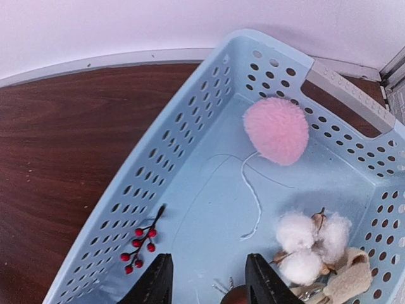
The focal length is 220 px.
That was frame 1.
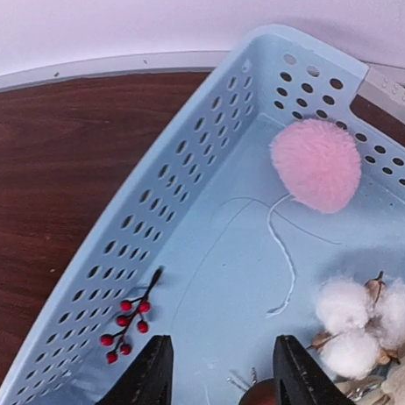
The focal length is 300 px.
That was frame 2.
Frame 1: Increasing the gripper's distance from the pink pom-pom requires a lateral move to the left.
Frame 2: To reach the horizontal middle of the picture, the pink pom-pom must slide left.
